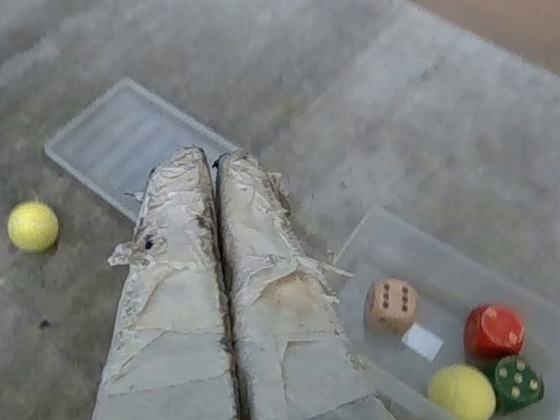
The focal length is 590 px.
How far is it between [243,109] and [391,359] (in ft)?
1.351

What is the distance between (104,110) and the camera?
871 millimetres

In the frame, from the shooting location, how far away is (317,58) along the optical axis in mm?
963

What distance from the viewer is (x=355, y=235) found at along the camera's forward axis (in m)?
0.787

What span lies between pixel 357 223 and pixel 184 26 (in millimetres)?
453

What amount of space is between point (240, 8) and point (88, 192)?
1.429 ft

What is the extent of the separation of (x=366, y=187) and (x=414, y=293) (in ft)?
0.610

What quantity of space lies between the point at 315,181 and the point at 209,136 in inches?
6.50

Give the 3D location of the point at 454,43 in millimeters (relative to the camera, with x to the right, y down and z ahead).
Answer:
(268, -265, 1000)

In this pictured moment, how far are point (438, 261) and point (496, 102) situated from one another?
32.6 centimetres

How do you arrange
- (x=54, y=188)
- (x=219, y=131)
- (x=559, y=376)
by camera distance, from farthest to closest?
(x=219, y=131)
(x=54, y=188)
(x=559, y=376)

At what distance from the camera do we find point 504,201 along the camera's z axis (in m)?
0.852

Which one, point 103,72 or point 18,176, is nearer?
point 18,176

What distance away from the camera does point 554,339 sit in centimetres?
71.4

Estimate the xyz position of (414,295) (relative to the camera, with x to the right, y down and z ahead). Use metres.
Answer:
(0.147, 0.097, 0.709)

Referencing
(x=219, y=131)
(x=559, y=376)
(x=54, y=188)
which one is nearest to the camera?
(x=559, y=376)

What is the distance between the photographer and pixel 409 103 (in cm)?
92.6

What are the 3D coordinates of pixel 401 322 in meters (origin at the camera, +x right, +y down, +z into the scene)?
(0.131, 0.127, 0.700)

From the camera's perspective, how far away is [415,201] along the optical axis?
2.749 feet

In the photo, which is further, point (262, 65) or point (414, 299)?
point (262, 65)

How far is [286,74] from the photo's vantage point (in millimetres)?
939

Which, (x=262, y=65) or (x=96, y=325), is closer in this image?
(x=96, y=325)

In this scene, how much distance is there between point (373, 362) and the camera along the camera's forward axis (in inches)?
28.00
